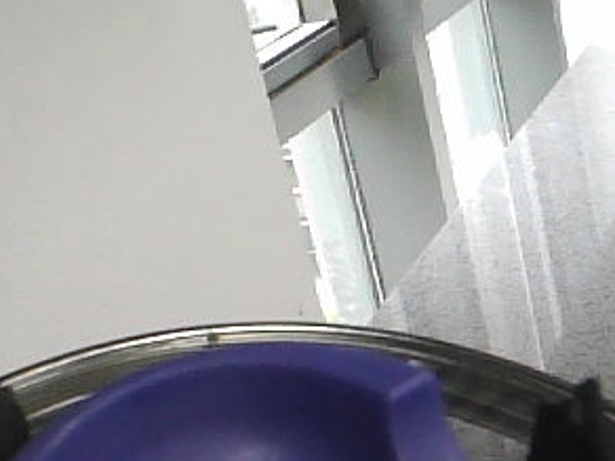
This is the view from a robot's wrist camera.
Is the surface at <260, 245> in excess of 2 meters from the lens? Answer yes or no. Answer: No
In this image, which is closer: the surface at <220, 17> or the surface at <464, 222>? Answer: Closer: the surface at <220, 17>
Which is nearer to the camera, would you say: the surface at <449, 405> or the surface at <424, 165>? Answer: Pretty sure it's the surface at <449, 405>.
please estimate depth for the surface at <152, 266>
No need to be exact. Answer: 0.64 meters, roughly.
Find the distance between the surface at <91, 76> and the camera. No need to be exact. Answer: 0.58 meters or so.
